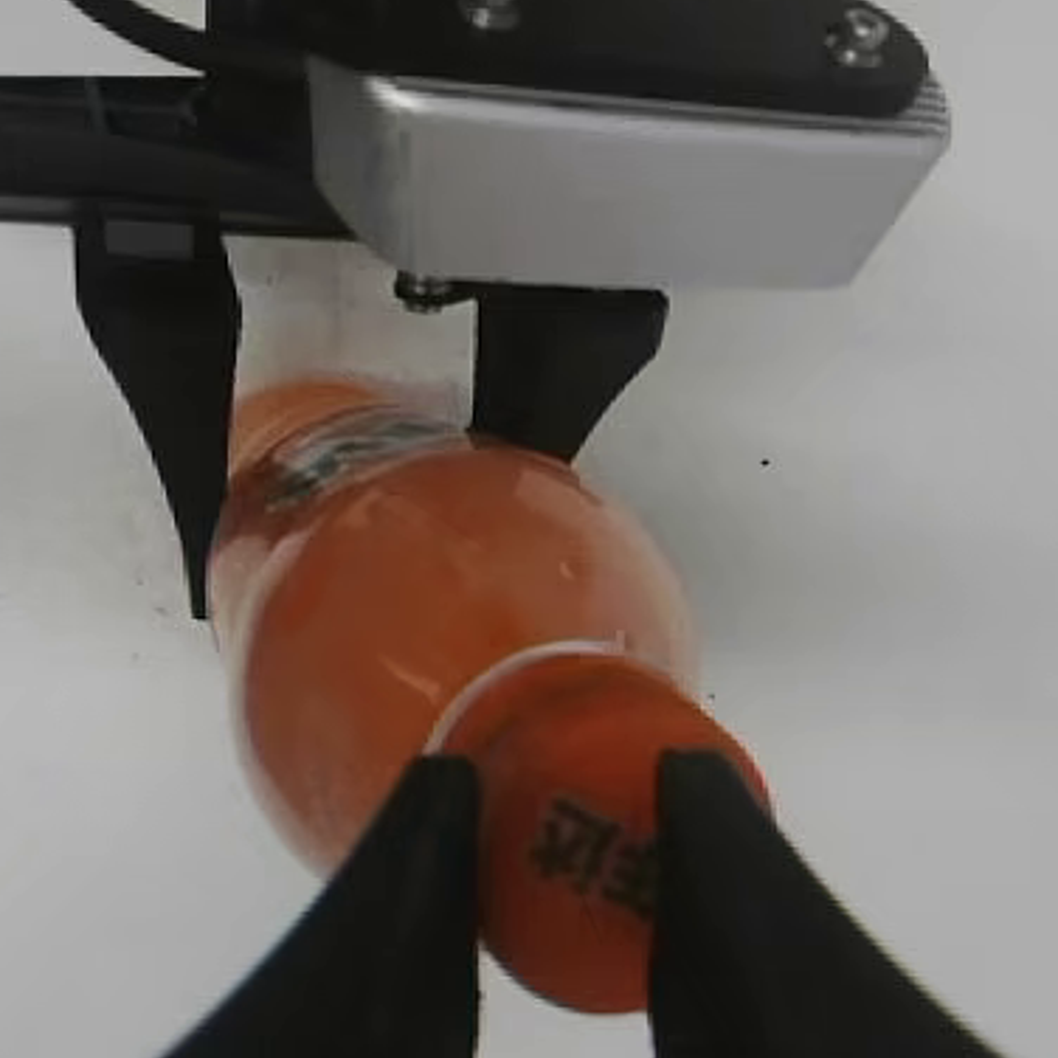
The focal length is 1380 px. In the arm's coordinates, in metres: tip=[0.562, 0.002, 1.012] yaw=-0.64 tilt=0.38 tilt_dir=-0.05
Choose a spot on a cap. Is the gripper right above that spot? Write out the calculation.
Cap: pixel (581, 884)
Going straight down, the gripper lands at: (572, 868)
Error right in the picture ≈ -0.003 m
Error up in the picture ≈ 0.002 m
Picture right, in the arm's axes = (cos(yaw), sin(yaw)) = (cos(-0.64), sin(-0.64)) = (0.802, -0.597)
Picture up, in the arm's axes = (-sin(yaw), cos(yaw)) = (0.597, 0.802)
Move = error right × picture right + error up × picture up = -0.003 × (0.802, -0.597) + 0.002 × (0.597, 0.802) = (-0.001, 0.003) m
Target = tip + move = (0.562, 0.002) + (-0.001, 0.003) = (0.561, 0.005) m
Length of the move = √((-0.001)² + 0.003²) = 0.003 m
Lined up (within 0.02 m)? 0.003 < 0.02, so yes
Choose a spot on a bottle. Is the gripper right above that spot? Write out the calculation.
Bottle: pixel (412, 631)
Going straight down, the gripper lands at: (572, 868)
Error right in the picture ≈ -0.007 m
Error up in the picture ≈ 0.015 m
Picture right, in the arm's axes = (cos(yaw), sin(yaw)) = (cos(-0.64), sin(-0.64)) = (0.802, -0.597)
Picture up, in the arm's axes = (-sin(yaw), cos(yaw)) = (0.597, 0.802)
Move = error right × picture right + error up × picture up = -0.007 × (0.802, -0.597) + 0.015 × (0.597, 0.802) = (0.003, 0.016) m
Target = tip + move = (0.562, 0.002) + (0.003, 0.016) = (0.565, 0.018) m
Length of the move = √(0.003² + 0.016²) = 0.016 m
Lined up (within 0.02 m)? 0.016 < 0.02, so yes
